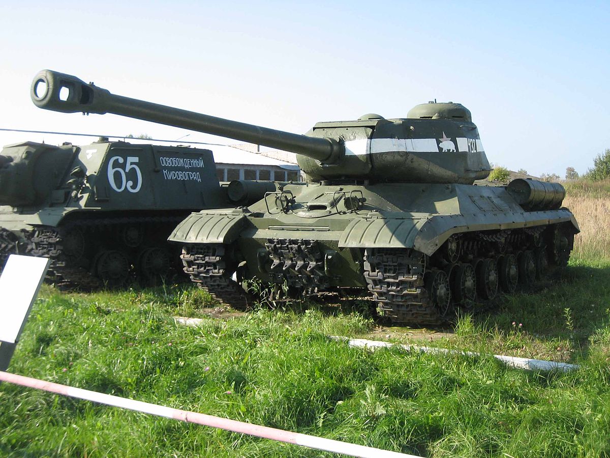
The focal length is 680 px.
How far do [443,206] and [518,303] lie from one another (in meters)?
1.85

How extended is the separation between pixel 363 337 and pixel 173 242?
6278mm

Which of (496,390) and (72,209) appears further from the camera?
(72,209)

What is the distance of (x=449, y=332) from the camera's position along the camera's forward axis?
824 cm

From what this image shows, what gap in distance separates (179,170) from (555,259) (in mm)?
7600

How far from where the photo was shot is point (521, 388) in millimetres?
5473

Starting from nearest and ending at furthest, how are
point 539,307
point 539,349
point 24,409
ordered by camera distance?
point 24,409 < point 539,349 < point 539,307

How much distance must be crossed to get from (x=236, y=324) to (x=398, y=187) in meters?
3.23

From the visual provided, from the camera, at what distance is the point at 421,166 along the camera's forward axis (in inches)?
378

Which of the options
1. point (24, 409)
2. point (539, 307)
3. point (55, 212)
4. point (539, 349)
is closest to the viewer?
point (24, 409)

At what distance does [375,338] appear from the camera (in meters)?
7.60

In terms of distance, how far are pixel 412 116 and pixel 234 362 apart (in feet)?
19.9

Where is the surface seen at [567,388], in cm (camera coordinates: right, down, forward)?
(214, 129, 552)

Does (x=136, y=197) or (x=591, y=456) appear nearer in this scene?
(x=591, y=456)

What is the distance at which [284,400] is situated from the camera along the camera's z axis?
5105 mm

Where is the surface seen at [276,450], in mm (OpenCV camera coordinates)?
(-186, 1430, 4379)

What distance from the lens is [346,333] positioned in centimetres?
775

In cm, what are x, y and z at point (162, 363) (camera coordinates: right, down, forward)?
(-129, 122, 613)

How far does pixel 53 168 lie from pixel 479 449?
31.7 ft

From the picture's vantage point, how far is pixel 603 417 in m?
4.70

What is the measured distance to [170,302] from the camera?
995 centimetres

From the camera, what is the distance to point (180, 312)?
9.29m

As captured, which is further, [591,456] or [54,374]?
[54,374]
